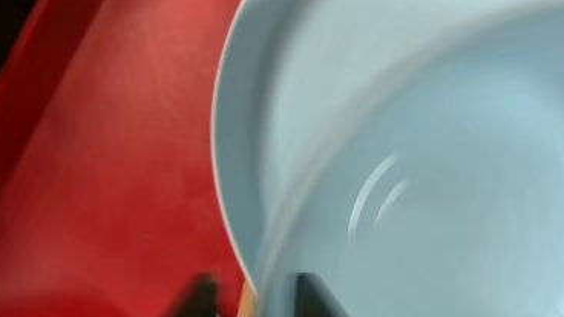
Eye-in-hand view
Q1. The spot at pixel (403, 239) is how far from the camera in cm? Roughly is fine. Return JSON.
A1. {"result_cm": 16}

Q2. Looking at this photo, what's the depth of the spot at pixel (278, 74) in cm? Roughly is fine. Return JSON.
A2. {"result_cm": 17}

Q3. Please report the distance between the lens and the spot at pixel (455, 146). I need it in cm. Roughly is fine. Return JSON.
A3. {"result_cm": 16}

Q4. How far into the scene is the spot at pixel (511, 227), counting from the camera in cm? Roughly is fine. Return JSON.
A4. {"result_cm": 15}

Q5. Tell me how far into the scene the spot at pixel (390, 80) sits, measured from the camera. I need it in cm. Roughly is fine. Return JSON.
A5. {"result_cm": 16}

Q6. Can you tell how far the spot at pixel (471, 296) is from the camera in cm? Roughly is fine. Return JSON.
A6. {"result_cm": 16}

